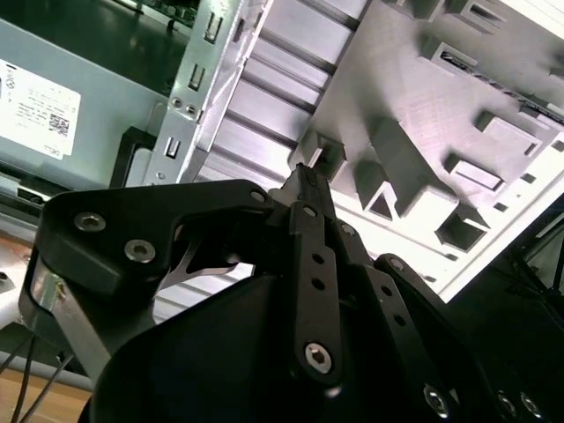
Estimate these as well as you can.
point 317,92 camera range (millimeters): 321
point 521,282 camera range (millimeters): 1203
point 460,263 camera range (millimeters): 420
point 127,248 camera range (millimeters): 75
